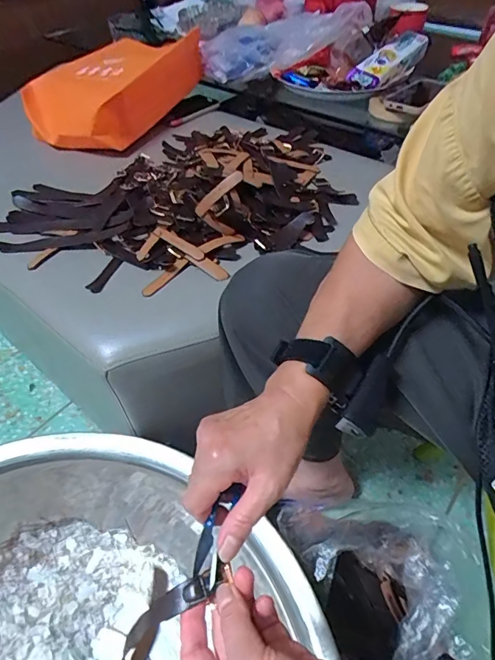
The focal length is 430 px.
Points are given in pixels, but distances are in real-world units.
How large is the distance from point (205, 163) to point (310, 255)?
0.991 feet

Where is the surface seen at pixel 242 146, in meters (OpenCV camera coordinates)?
(-0.008, -0.303, 0.704)

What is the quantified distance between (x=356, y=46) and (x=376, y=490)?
2.811 ft

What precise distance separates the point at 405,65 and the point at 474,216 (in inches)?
28.45

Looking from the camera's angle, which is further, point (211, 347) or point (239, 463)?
point (211, 347)

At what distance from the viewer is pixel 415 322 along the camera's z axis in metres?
0.397

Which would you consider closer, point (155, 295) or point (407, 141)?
point (407, 141)

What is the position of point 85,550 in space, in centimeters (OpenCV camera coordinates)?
(-25.4, 34.5, 66.5)

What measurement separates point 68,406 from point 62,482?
9.55 inches

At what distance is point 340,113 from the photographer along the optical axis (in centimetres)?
85.5

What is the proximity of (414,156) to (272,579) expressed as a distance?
0.456 m

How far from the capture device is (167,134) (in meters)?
0.868

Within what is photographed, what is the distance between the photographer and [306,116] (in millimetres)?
848

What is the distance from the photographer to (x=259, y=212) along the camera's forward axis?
0.617m

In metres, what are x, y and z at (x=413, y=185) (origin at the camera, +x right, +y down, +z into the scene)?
(0.131, -0.113, 0.335)

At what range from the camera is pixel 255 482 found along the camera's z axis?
296 mm

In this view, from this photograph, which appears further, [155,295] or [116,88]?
[116,88]

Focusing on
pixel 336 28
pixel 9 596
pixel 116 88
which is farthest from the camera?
pixel 336 28

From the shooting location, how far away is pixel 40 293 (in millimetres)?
565

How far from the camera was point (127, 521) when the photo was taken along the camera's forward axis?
670 millimetres

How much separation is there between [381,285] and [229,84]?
2.460 ft

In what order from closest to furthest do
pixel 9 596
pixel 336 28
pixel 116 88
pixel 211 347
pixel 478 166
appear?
pixel 478 166
pixel 211 347
pixel 9 596
pixel 116 88
pixel 336 28

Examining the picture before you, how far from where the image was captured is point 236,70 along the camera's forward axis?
900 mm
